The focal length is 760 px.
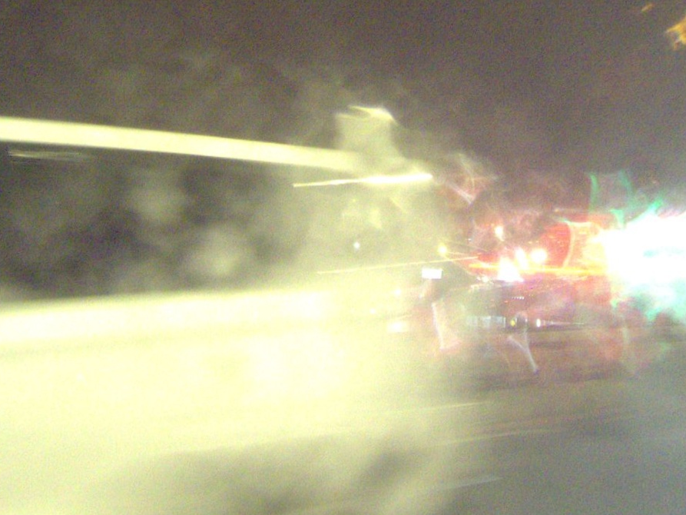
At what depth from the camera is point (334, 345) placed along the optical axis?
9.88ft

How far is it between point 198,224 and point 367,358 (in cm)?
86

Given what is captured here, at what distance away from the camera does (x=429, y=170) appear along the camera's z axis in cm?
352

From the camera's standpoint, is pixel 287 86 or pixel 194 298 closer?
pixel 194 298

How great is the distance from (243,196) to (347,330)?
26.3 inches

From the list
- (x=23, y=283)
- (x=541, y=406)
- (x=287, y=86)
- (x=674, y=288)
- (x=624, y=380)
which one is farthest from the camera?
(x=674, y=288)

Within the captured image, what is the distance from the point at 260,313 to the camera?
2.83 metres

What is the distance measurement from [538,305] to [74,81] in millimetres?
11325

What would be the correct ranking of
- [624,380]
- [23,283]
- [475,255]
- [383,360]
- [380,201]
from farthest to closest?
[624,380] → [475,255] → [380,201] → [383,360] → [23,283]

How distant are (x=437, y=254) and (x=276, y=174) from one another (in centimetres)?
93

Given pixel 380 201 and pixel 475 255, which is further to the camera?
pixel 475 255

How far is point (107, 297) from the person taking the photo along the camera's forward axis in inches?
97.3

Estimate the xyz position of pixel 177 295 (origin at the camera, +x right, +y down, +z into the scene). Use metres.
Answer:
(-0.60, 0.13, 2.68)

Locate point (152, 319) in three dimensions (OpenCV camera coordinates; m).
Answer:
(-0.66, 0.21, 2.58)

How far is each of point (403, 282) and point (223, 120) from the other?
3.37 ft

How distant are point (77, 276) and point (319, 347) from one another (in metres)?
1.00

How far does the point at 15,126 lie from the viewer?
2.47m

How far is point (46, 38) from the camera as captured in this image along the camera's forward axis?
2.29 metres

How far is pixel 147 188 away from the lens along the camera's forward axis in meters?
2.61

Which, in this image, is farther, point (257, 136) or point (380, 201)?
point (380, 201)

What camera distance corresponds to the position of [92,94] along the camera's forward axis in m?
2.52

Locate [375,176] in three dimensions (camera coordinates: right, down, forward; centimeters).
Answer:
(14, -34, 333)

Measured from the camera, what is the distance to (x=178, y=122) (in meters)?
2.80
